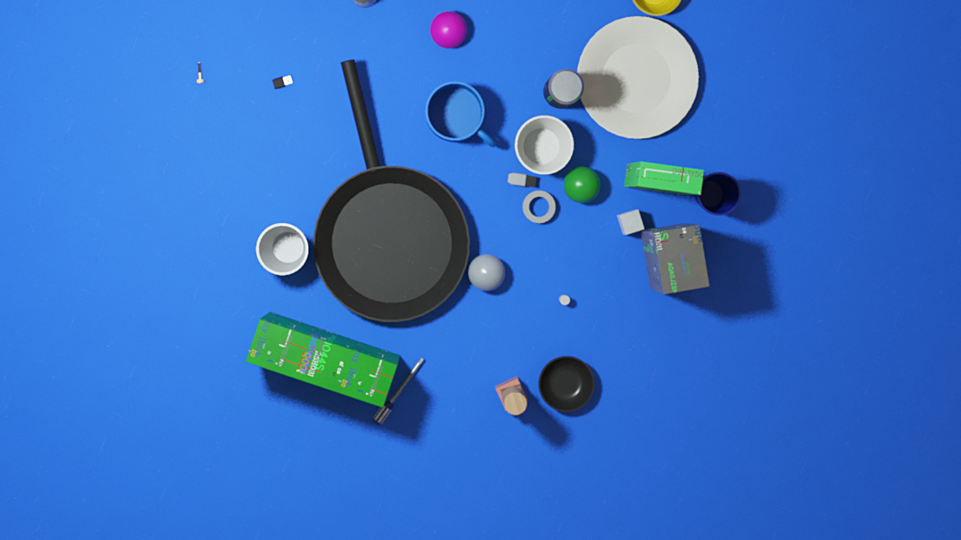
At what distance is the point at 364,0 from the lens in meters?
2.600

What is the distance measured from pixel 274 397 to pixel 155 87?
1.692 ft

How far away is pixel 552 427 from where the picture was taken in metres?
2.715

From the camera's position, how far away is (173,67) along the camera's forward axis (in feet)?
8.779

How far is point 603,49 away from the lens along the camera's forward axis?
8.797 feet

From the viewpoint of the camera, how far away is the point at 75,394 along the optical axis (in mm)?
2693

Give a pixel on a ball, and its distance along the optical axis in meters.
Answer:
[582, 184], 2.643 meters

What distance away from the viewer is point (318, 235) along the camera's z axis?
265.6cm

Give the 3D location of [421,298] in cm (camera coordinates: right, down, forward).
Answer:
(-9.1, 4.5, 268.8)

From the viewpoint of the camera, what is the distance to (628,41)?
268.7cm

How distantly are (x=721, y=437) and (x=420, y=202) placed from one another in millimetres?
600

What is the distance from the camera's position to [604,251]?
270.5cm

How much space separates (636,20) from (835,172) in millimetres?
394

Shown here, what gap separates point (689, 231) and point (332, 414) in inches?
24.78

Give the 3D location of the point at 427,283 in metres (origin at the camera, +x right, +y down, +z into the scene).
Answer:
(-0.082, 0.020, 2.696)
